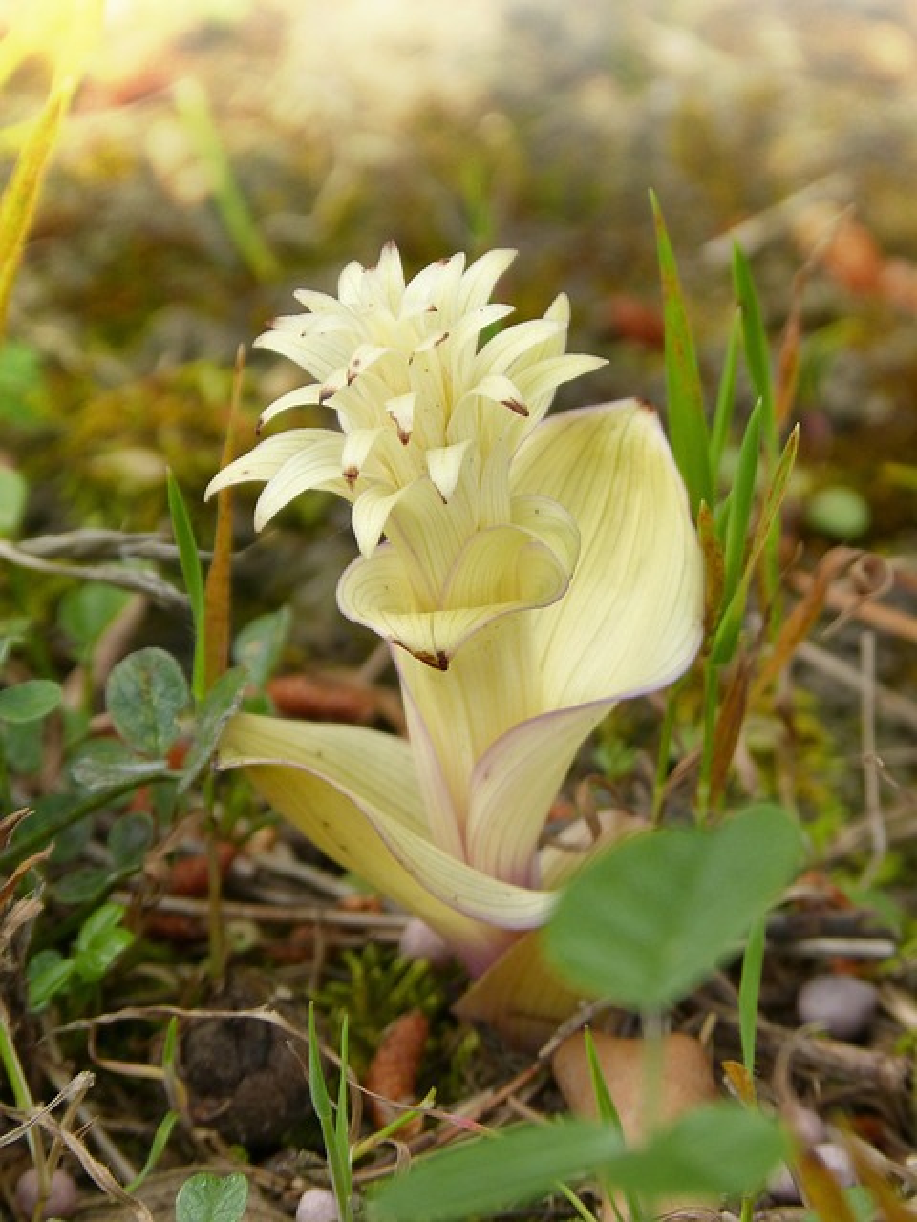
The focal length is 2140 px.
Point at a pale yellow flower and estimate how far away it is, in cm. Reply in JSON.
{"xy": [474, 602], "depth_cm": 21.1}
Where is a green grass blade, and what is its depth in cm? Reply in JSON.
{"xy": [681, 377], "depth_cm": 22.2}
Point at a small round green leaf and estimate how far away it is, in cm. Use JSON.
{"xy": [671, 907], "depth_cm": 15.3}
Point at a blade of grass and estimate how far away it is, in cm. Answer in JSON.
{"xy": [220, 554], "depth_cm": 21.9}
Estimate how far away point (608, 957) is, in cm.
15.0
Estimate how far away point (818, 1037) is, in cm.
23.0
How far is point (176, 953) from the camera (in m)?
0.239
